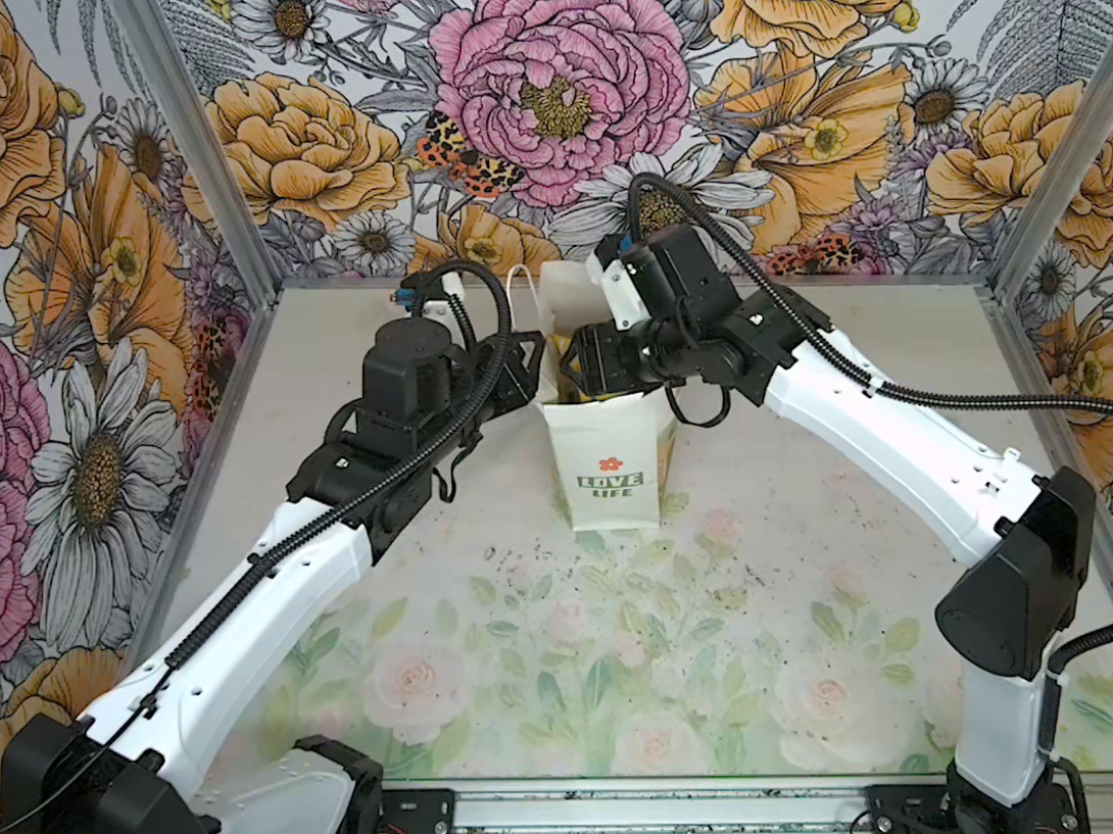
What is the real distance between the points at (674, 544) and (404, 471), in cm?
50.5
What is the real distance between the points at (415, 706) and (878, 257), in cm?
94.0
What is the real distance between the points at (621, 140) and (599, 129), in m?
0.035
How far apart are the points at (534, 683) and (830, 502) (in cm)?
43.0
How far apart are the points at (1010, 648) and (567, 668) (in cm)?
49.8
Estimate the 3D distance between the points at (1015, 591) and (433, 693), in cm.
61.6
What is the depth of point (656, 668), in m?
0.860
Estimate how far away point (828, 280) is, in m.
1.295
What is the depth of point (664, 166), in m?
1.114
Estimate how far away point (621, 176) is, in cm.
112.1
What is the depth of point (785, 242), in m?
1.225
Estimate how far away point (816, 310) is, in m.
0.578
